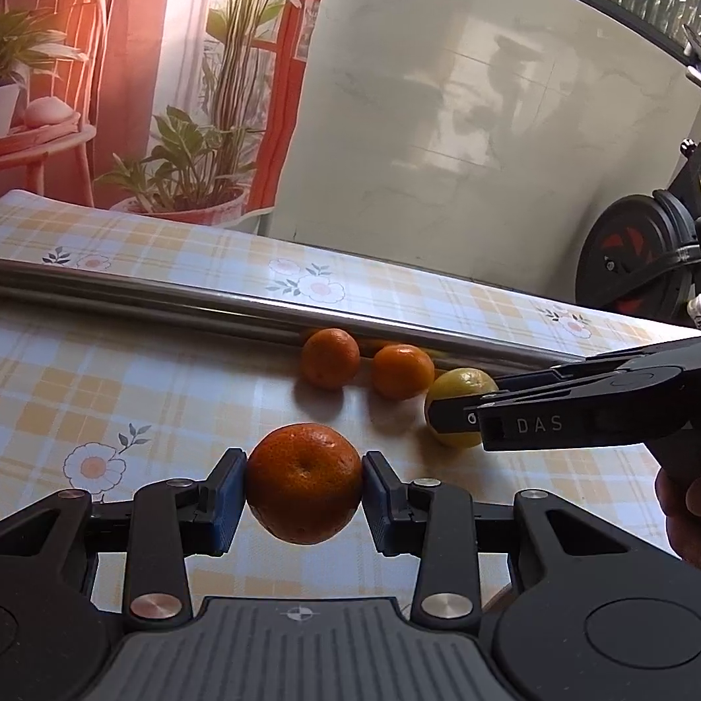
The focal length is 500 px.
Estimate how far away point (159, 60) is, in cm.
74.5
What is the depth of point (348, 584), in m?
0.206
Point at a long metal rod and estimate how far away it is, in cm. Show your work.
Pixel: (205, 310)
Edge pixels: (192, 329), (199, 288)
Size in the image = √((199 - 192)² + (329 - 288)²) = 42 px
Actual size ≈ 2.6 cm
Depth = focal length × actual size / size in the image = 500 × 2.6 / 42 = 31.0 cm
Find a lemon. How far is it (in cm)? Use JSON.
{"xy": [462, 381], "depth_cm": 27.1}
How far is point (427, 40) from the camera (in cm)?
111.1
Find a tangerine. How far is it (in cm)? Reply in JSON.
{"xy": [304, 470], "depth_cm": 12.8}
